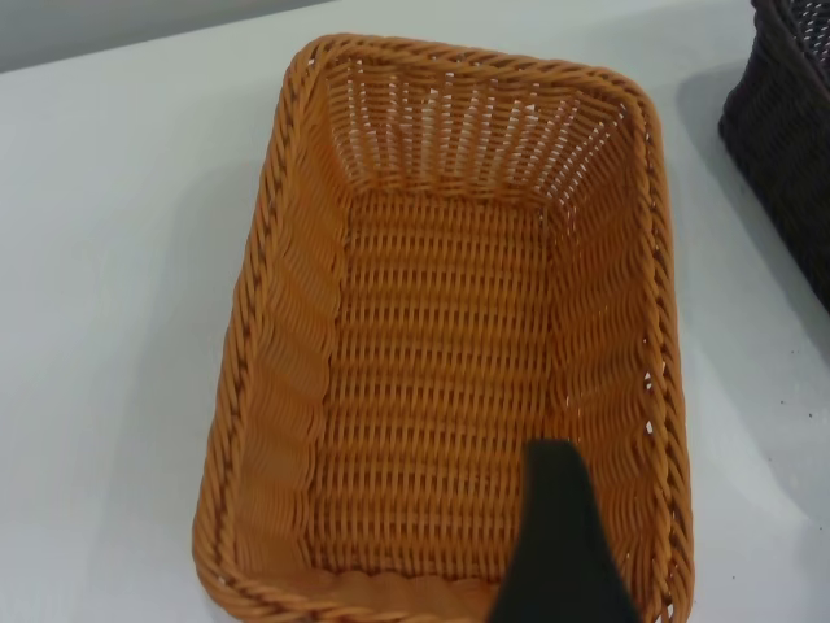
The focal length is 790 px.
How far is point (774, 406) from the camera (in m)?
0.461
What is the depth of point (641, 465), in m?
0.349
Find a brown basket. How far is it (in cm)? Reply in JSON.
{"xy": [454, 297], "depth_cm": 45.1}
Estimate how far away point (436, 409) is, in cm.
42.0
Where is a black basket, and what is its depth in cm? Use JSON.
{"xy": [776, 113], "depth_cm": 47.7}
